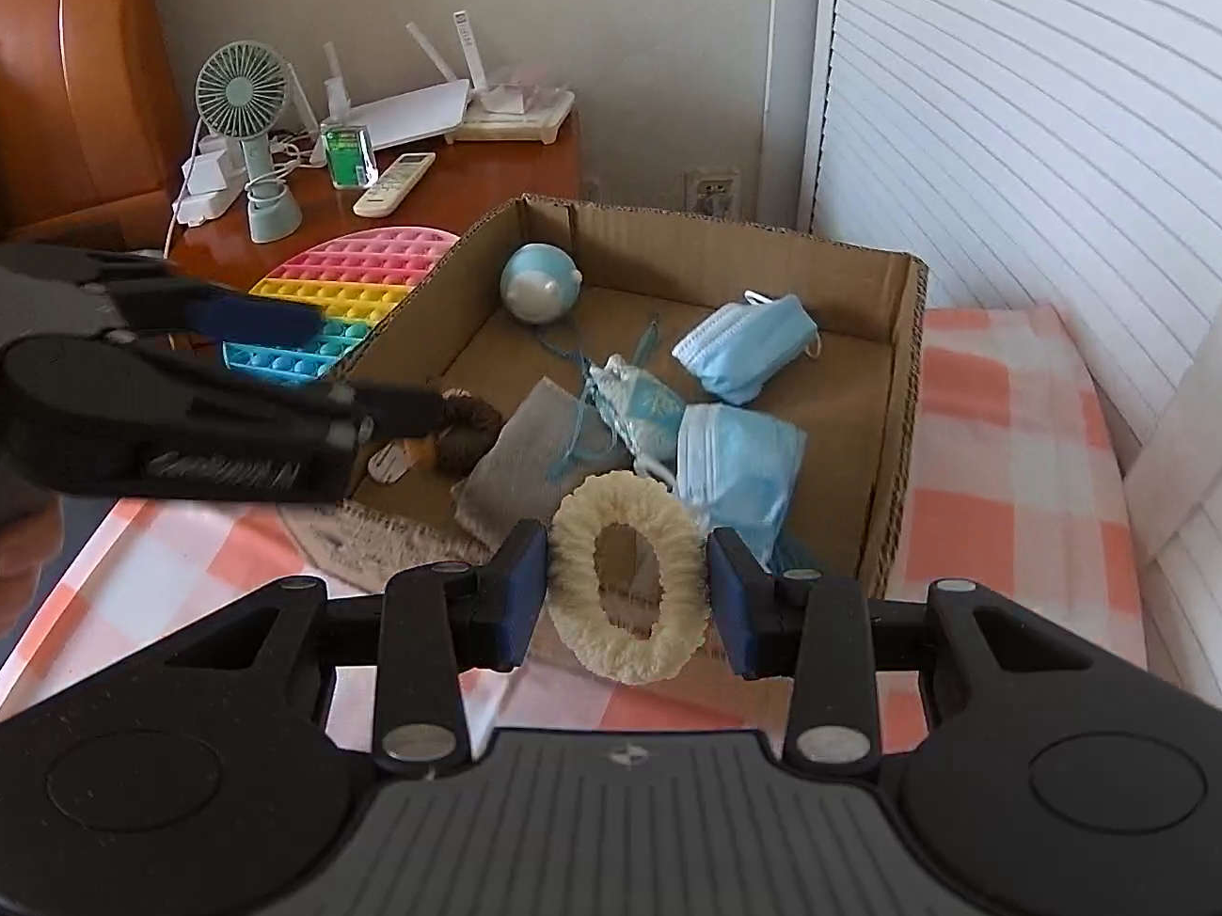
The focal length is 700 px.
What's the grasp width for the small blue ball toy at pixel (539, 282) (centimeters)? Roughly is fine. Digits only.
5
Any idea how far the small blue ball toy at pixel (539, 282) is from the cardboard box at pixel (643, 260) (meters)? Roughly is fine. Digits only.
0.07
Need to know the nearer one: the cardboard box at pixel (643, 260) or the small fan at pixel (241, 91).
cardboard box
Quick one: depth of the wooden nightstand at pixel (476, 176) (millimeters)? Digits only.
735
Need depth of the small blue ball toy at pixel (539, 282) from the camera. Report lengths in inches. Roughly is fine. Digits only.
16
